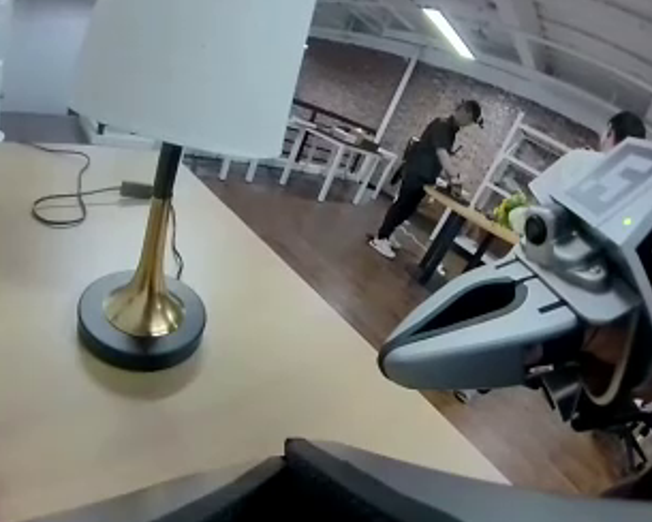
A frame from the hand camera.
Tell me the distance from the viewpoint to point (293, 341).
roughly 0.39 meters
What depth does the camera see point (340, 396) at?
roughly 0.34 meters
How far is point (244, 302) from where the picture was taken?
roughly 0.41 meters
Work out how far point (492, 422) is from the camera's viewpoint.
roughly 1.78 meters
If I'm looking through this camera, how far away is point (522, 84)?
roughly 4.06 meters
